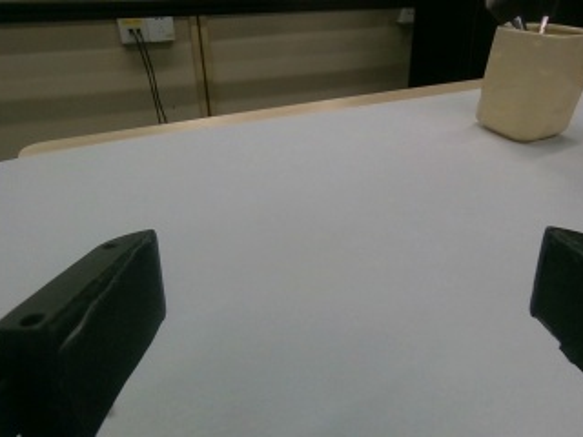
which farther the surface at <2, 368> vs the cup located at <536, 81>:
The cup located at <536, 81>.
depth of the surface at <494, 332>:
0.21 meters.
Euclidean the cup located at <536, 81>–the surface at <2, 368>:
0.46 meters.
the surface at <277, 172> ↔ the surface at <252, 59> distance:
1.33 meters.
